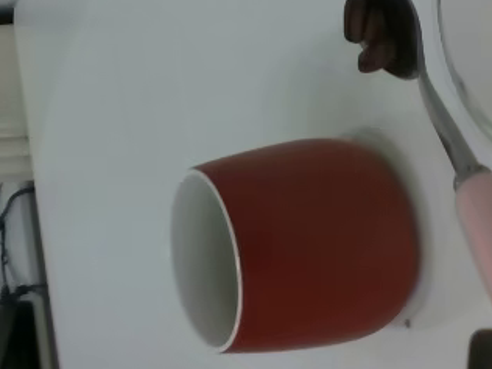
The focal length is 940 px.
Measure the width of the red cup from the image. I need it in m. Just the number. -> 0.110
